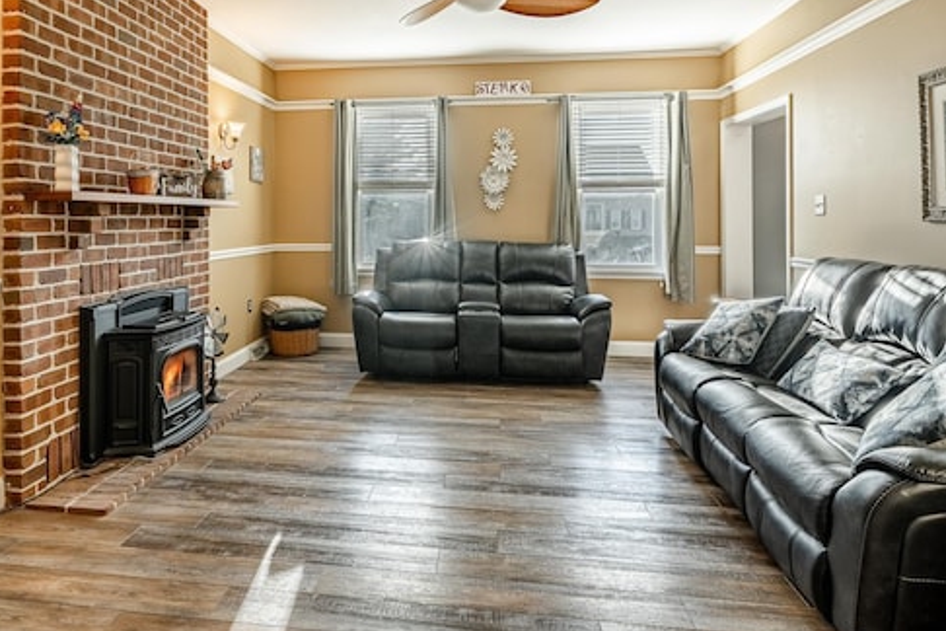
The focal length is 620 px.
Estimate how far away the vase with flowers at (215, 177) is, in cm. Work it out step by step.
Endpoints: (217, 156), (217, 200)
True size ~ 29.6 cm
Apparent size = 200 - 156 = 44 px
Depth = focal length * true size / apparent size = 620 * 29.6 / 44 = 417.1 cm
